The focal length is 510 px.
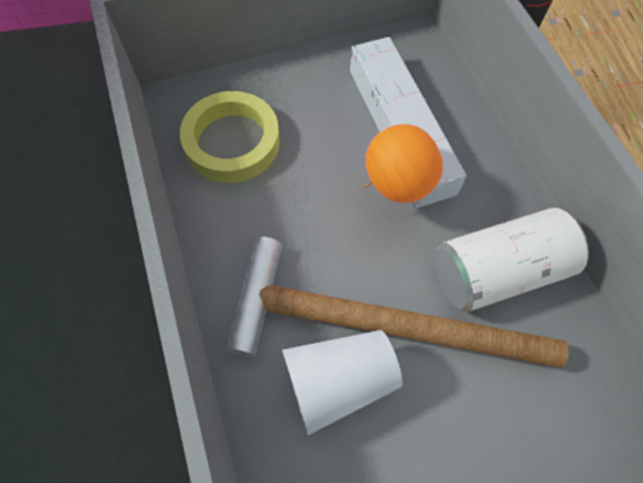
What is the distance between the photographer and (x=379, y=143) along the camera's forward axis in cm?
45.8

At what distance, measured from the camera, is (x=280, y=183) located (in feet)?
1.795

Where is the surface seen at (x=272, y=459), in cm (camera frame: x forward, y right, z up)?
(43.3, -4.2, -18.4)

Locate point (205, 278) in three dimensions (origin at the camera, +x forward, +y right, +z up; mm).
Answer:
(500, -114, -36)

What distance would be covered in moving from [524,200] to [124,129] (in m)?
0.402

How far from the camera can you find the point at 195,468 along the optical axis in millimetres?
323

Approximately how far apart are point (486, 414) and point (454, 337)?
7.2 centimetres

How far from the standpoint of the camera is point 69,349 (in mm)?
472

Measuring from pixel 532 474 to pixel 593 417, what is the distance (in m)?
0.077

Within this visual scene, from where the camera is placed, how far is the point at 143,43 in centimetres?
55.2

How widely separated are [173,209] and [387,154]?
9.15 inches

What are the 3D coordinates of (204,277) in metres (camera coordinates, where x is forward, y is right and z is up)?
(0.501, -0.115, -0.035)

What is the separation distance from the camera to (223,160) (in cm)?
53.0

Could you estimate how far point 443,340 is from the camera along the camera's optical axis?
18.03 inches

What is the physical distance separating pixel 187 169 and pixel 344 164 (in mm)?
172

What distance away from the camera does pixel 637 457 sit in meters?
0.438

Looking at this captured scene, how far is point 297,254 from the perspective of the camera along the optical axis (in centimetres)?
51.2
